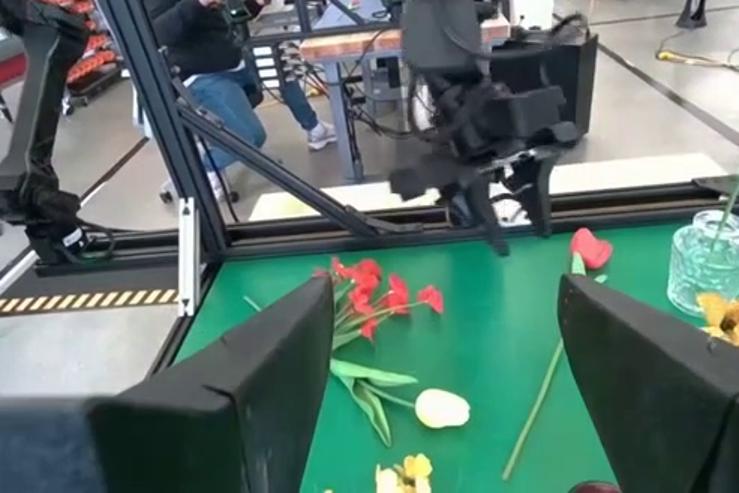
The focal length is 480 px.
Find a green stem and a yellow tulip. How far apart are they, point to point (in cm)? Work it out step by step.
Green stem: at (513, 456), depth ≈ 40.6 cm
Yellow tulip: at (441, 405), depth ≈ 43.2 cm
Gap across the image ≈ 6.7 cm
Depth gap = 43.2 − 40.6 = 2.6 cm
Total distance = √(gap across the image² + depth gap²) = √(6.7² + 2.6²) = 7.2 cm
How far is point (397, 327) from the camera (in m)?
0.552
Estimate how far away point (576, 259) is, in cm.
59.7
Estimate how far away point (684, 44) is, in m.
3.799
